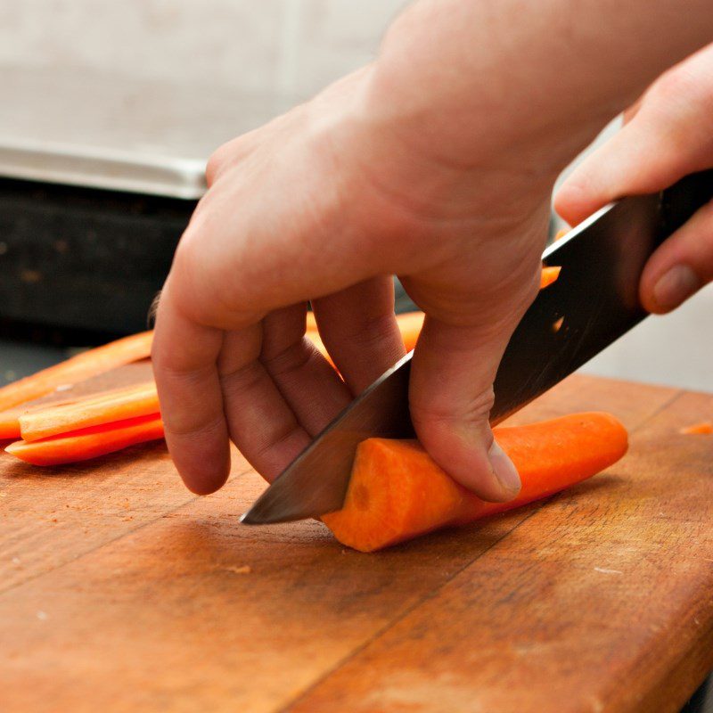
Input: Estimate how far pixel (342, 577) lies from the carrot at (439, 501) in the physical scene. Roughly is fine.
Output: approx 4 cm
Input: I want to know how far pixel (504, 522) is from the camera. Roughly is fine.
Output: Roughly 48 cm.
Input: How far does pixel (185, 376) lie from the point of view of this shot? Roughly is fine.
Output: 43 cm.
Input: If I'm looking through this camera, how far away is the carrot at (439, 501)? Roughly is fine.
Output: 44 cm from the camera.
